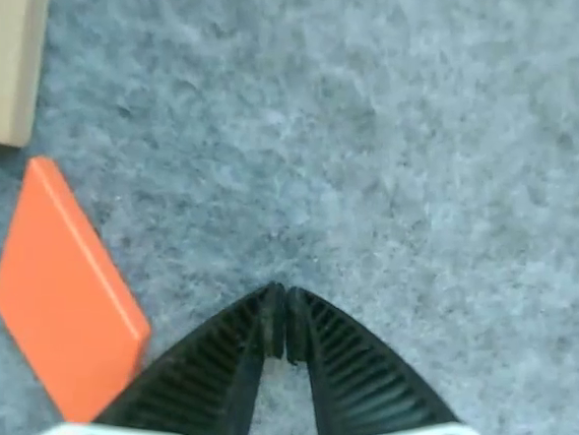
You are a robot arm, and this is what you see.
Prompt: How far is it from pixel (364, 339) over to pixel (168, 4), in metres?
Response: Roughly 0.092m.

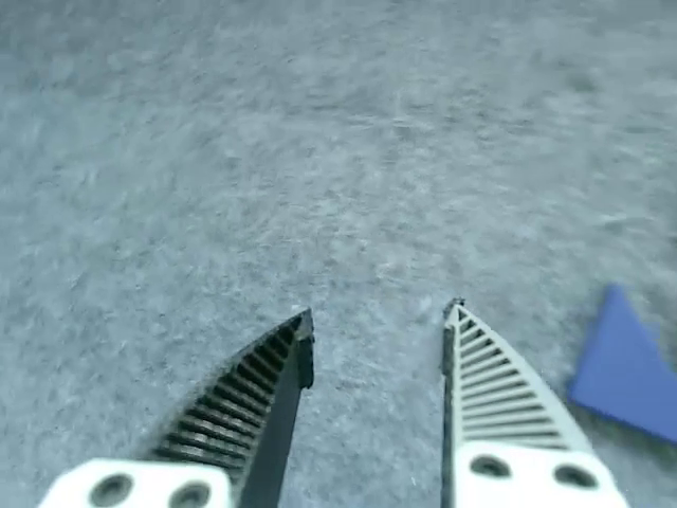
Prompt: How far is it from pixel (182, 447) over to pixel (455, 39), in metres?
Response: Roughly 0.226m.

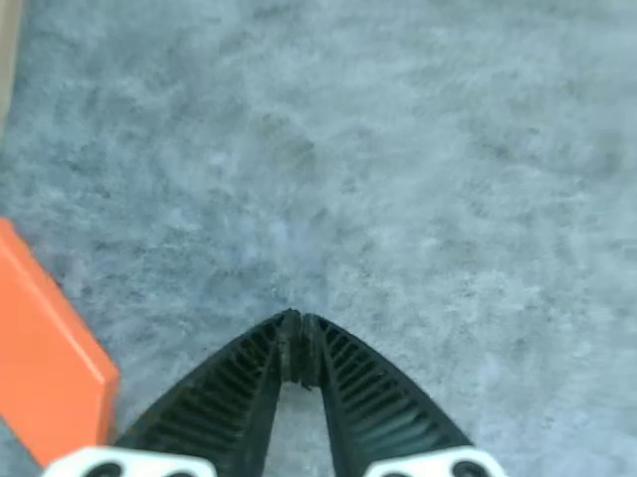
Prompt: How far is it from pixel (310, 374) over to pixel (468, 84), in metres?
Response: Roughly 0.090m.

